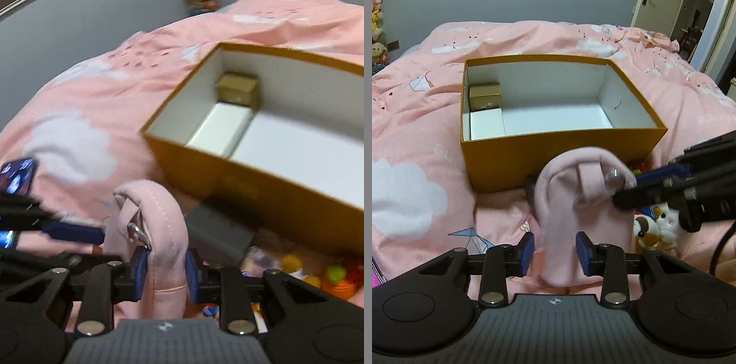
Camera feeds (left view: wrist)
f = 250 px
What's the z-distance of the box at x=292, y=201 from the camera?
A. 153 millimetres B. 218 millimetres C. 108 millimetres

B. 218 millimetres

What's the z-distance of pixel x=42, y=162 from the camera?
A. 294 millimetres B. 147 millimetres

A. 294 millimetres

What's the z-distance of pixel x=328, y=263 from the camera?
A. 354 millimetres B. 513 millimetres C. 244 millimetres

C. 244 millimetres

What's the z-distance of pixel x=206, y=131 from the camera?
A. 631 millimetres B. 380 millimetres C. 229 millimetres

B. 380 millimetres

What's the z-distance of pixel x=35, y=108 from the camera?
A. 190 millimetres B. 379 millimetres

B. 379 millimetres

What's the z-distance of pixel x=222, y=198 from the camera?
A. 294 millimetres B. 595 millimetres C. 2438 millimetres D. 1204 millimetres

A. 294 millimetres

